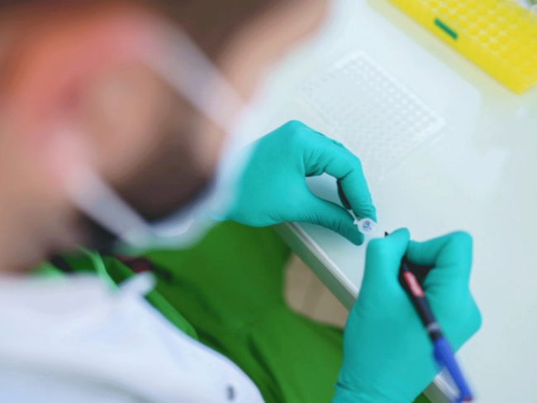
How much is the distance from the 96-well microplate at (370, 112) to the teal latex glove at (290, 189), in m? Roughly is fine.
0.12
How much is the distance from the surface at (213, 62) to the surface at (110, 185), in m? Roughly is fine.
0.09
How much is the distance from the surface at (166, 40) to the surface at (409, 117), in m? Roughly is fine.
0.34
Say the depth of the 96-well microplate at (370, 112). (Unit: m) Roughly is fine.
0.68
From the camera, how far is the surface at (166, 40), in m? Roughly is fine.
0.39
